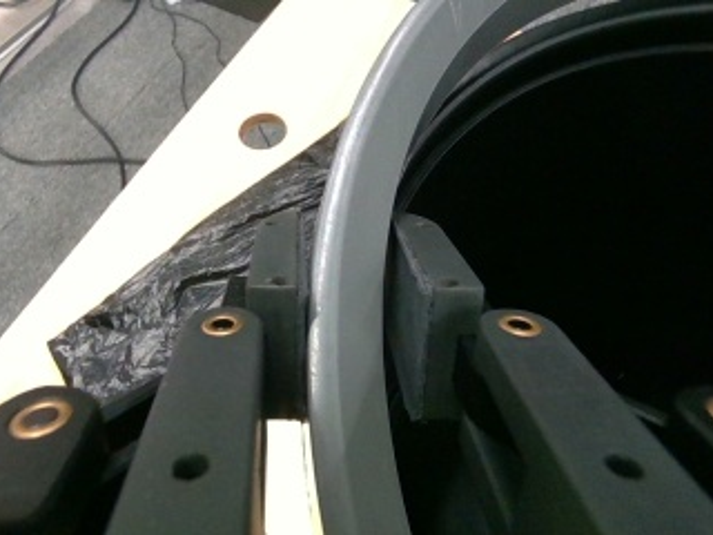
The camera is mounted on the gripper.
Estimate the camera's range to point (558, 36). It's about 14.7cm away.
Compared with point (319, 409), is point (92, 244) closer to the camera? No
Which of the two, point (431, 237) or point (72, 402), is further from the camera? I'd go with point (431, 237).
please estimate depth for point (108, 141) 128.1cm.
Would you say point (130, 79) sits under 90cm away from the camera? No
